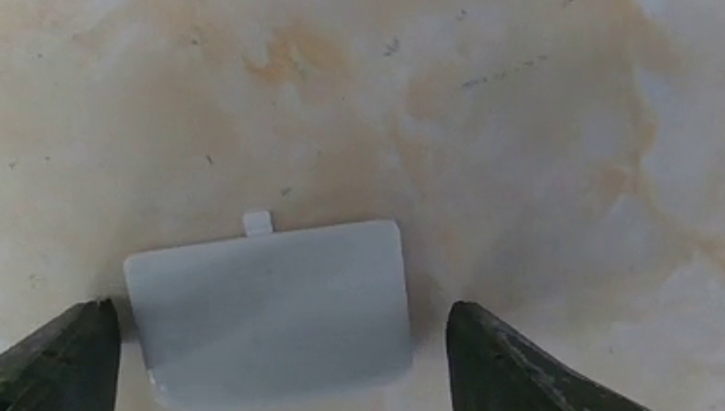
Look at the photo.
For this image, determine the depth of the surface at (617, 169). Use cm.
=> 15 cm
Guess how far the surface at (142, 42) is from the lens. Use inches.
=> 5 in
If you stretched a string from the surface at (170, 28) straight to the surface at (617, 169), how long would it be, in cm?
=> 8 cm
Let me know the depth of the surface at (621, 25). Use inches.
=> 5 in
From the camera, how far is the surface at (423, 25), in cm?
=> 13 cm
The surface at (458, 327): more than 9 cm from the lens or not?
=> Yes
